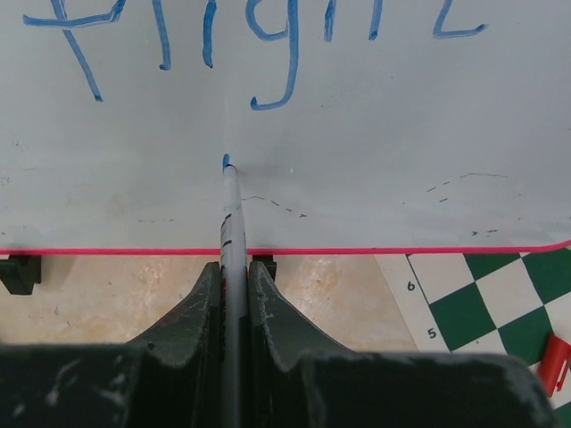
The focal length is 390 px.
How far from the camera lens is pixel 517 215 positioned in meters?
0.24

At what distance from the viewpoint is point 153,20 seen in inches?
5.05

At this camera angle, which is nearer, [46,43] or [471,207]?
[46,43]

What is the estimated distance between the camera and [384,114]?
0.562 feet

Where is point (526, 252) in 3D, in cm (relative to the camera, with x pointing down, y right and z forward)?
(2.7, 16.8, 28.5)

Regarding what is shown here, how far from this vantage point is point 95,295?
246mm

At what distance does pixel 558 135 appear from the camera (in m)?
0.19

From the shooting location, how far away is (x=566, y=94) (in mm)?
176

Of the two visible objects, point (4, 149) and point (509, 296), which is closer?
point (4, 149)

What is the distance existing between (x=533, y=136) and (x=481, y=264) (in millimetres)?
115

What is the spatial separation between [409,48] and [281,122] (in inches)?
2.22

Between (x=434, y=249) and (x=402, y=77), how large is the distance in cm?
13.2

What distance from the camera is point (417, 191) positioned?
0.692 ft

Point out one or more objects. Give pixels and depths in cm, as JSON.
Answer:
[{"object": "thin marker", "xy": [229, 215], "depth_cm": 15.5}]

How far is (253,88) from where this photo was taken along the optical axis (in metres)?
0.15

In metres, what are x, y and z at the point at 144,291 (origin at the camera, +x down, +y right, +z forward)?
(0.052, -0.094, 0.250)

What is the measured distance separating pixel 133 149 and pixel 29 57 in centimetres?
5.2

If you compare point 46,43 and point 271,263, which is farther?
point 271,263
